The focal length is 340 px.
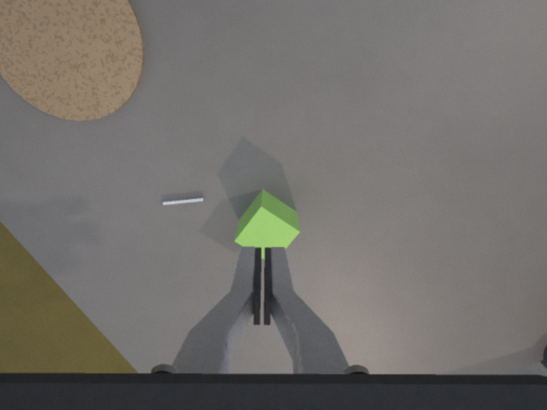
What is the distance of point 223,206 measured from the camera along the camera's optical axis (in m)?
0.266

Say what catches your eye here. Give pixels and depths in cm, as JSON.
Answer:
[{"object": "cube", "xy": [267, 224], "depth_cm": 23.5}, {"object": "coaster", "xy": [72, 55], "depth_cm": 21.9}]

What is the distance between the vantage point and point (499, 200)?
264 millimetres

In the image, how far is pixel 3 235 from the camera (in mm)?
1162

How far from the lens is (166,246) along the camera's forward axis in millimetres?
281

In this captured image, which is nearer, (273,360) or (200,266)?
(200,266)

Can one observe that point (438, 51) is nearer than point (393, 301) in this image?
Yes

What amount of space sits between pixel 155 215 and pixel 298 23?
0.174 meters

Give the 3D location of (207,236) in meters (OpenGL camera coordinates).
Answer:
(-0.054, -0.025, -0.277)

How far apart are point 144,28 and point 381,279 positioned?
0.262 metres

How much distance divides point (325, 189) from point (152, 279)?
0.167 meters

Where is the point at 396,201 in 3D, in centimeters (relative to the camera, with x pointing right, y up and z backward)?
(9.6, 0.3, -26.5)

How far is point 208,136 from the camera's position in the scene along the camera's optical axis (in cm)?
24.4

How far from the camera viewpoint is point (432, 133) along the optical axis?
0.800 feet

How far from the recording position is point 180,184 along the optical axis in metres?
0.259

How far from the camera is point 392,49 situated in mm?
222

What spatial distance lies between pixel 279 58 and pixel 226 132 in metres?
0.061

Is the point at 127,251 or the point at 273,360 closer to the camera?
the point at 127,251
